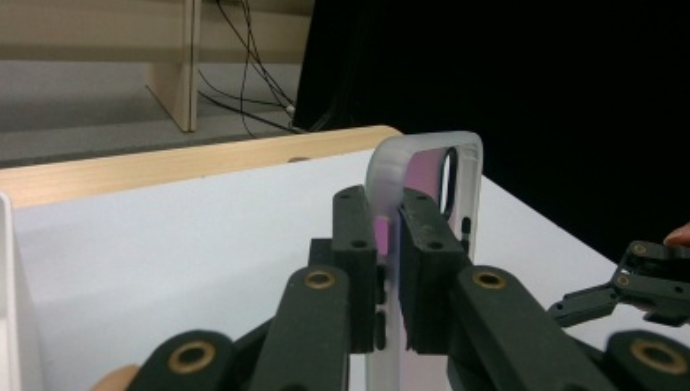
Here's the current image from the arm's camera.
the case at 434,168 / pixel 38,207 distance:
357 mm.
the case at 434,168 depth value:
149 mm.
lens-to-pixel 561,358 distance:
53 mm.
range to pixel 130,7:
1348 mm.
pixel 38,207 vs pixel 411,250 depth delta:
251 mm.
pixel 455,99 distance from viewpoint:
1226 mm.
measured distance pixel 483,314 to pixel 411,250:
24 mm.
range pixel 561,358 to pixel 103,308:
307 mm.
